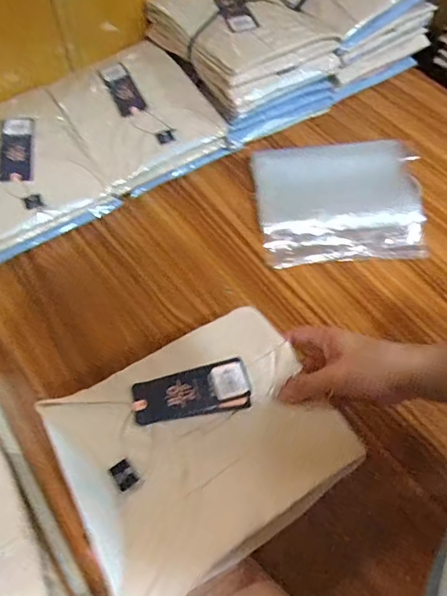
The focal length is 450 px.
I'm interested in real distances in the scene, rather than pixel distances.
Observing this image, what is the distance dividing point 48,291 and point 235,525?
0.392m

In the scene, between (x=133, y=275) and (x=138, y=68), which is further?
(x=138, y=68)

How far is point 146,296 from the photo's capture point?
0.623 m

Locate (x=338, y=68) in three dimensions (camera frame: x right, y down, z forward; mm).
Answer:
(191, -381, 755)

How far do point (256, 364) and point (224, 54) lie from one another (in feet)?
1.495

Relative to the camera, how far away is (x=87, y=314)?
1.990ft

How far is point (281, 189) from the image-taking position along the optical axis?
2.248ft

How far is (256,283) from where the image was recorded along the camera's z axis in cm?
63.9

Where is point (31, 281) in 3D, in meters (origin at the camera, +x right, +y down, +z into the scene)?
(-0.265, -0.023, 0.628)

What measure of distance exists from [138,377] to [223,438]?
111 mm

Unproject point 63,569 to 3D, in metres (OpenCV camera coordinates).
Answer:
(-0.158, 0.267, 0.448)

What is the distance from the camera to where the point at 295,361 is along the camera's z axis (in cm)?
48.5

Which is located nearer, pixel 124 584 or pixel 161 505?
pixel 124 584

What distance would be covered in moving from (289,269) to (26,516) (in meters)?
0.436

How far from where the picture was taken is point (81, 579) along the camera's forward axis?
45.0cm

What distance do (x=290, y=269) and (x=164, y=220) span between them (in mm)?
204

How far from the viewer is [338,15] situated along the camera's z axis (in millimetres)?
716

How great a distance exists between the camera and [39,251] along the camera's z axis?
652mm

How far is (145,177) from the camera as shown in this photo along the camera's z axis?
67.8cm

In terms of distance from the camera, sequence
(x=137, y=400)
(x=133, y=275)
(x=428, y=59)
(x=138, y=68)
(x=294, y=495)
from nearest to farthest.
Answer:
(x=294, y=495) → (x=137, y=400) → (x=133, y=275) → (x=138, y=68) → (x=428, y=59)

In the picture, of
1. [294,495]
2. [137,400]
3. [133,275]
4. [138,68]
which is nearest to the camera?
[294,495]

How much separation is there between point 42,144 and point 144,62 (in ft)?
0.757

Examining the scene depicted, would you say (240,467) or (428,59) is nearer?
(240,467)
